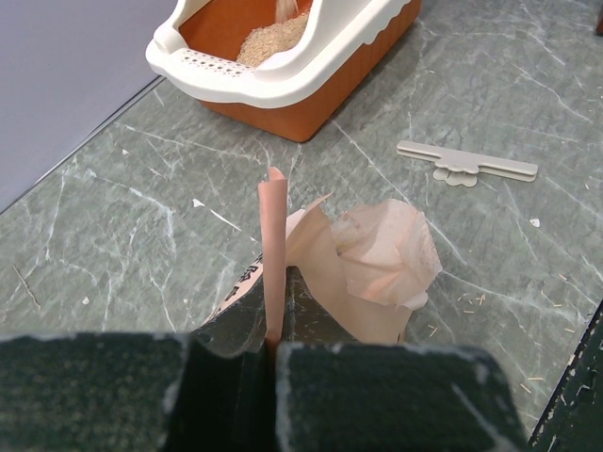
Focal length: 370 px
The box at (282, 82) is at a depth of 39.0 cm.
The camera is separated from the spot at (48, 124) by 60.5 cm.
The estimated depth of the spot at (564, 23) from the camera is 49.5 cm.
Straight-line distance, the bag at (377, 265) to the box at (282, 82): 26.0 cm.
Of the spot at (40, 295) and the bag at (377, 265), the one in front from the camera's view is the bag at (377, 265).
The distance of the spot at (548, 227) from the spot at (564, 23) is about 33.6 cm.
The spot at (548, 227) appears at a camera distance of 35.0 cm.
